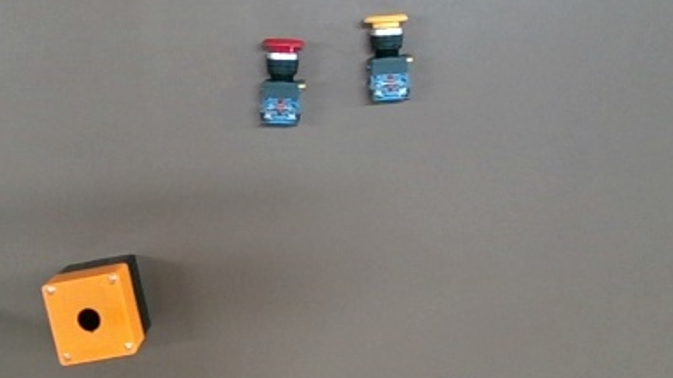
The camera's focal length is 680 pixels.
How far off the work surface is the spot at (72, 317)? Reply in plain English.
Measured up from the work surface, the spot at (72, 317) is at 6.2 cm.
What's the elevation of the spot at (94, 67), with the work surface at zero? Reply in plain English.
Measured up from the work surface, the spot at (94, 67) is at 0.0 cm.
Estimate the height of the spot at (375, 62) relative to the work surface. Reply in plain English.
The spot at (375, 62) is 2.6 cm above the work surface.
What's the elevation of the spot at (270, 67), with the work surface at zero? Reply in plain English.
Relative to the work surface, the height of the spot at (270, 67) is 1.8 cm.
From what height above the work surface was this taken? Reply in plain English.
The lens's height over the work surface is 64.1 cm.
